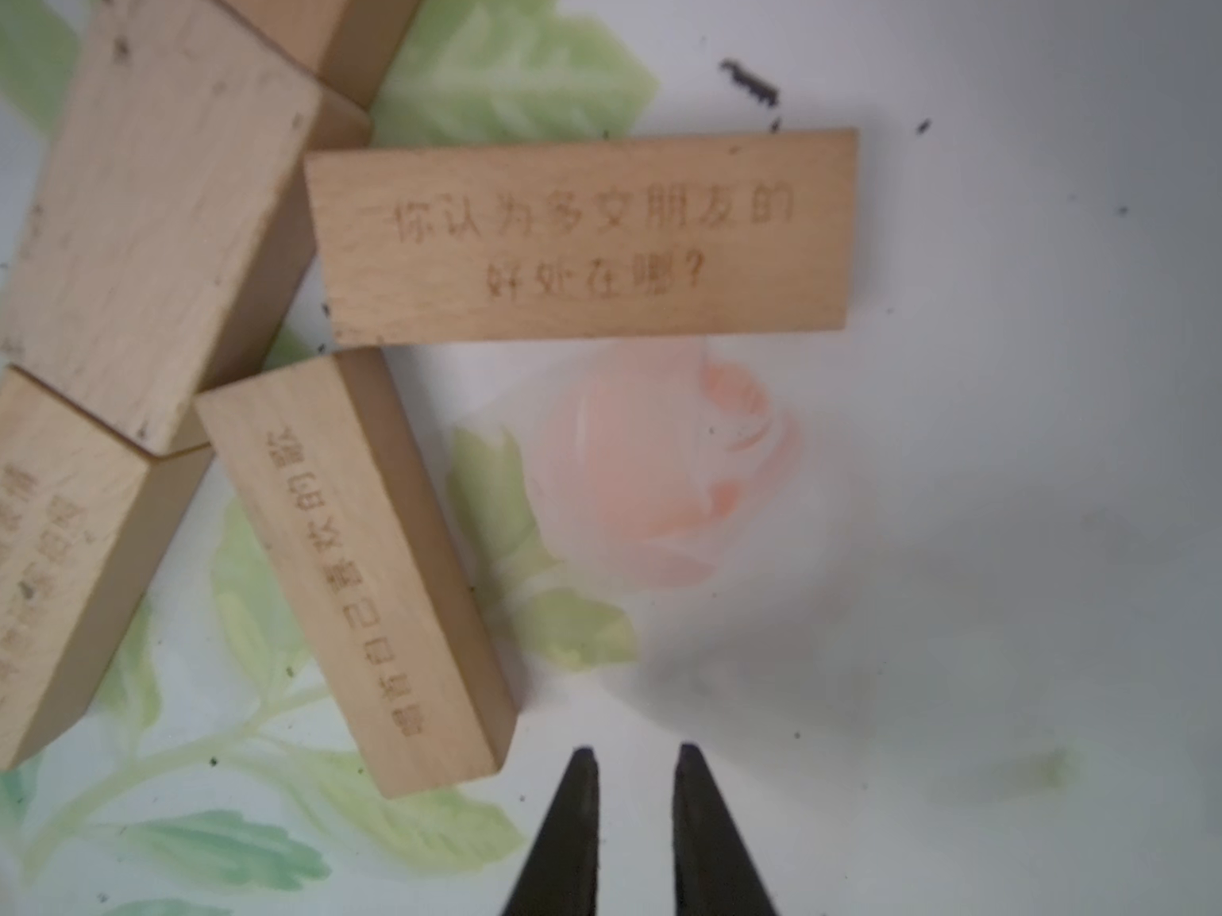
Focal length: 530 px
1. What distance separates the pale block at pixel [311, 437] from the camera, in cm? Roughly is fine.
Somewhere near 9 cm.
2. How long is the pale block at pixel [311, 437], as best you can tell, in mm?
77 mm, roughly.
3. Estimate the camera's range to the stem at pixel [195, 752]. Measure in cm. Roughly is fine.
Its depth is about 12 cm.
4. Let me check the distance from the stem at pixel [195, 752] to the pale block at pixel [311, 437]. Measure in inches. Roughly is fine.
Straight line: 4 in.
